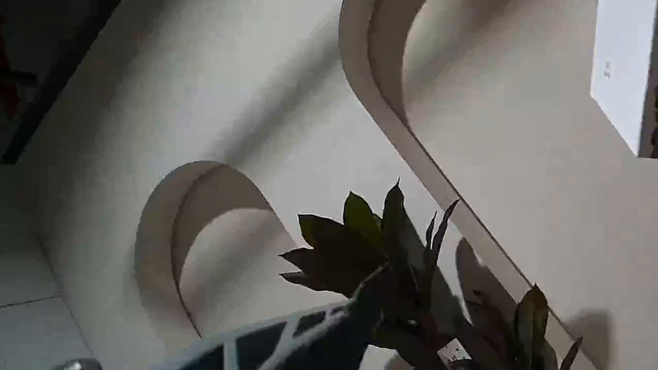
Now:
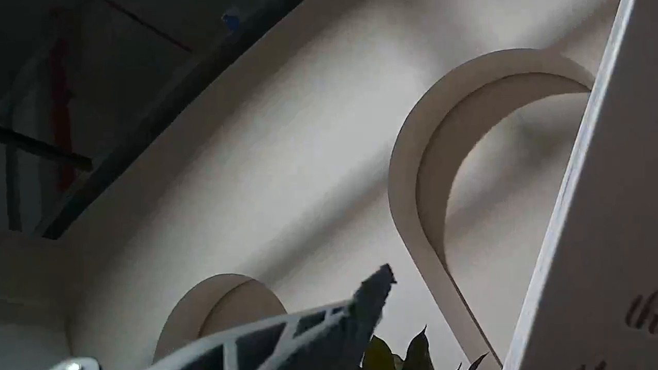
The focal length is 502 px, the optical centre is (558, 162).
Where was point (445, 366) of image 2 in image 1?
[421, 217]
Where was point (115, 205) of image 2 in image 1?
[66, 116]
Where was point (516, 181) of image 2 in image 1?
[467, 39]
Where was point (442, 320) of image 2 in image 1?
[412, 176]
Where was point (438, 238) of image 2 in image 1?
[398, 103]
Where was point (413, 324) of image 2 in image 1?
[386, 181]
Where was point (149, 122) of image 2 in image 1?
[85, 26]
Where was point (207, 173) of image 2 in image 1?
[153, 66]
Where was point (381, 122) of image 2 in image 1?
out of view
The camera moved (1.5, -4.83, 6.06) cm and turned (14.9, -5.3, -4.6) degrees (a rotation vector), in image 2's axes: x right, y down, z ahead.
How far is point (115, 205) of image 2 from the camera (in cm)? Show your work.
Match in image 1: (66, 116)
Lens distortion: too large to triangulate
Depth ≈ 202.9 cm
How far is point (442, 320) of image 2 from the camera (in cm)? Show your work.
Match in image 1: (412, 176)
Lens distortion: small
Corrected for the turn = (412, 176) rotated by (-14.9, 5.3, 4.6) degrees = (451, 298)
Disparity in y = 298 - 320 = -22 px
Pixels from centre = 298 - 162 = 136 px
Depth = (focal length · move down - pixels from centre · move ahead) / disparity = (502 · (-4.83) - 136 · 6.06) / (-22) = (-2424.66 - 824.16) / (-22) = -3248.82 / (-22) = 147.7 cm
